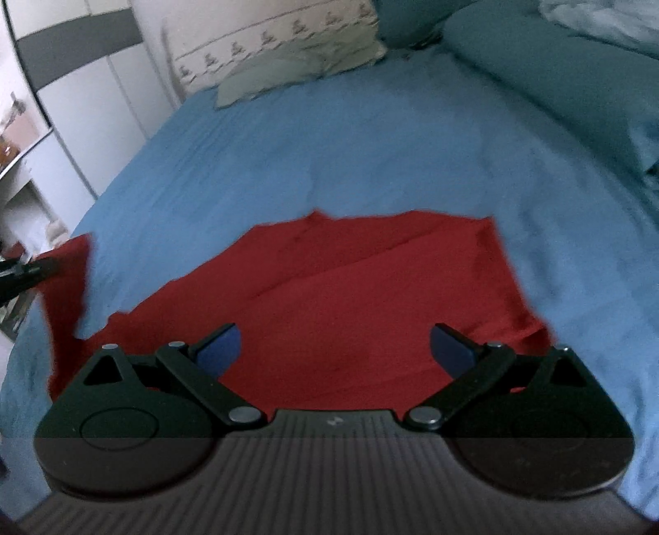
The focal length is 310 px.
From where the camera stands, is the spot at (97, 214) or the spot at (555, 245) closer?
the spot at (555, 245)

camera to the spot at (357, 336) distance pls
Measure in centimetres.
27.7 cm

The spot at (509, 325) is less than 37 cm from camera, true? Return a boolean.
true

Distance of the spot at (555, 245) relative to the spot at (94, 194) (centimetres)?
132.4 cm

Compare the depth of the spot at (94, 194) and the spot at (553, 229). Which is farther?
the spot at (94, 194)

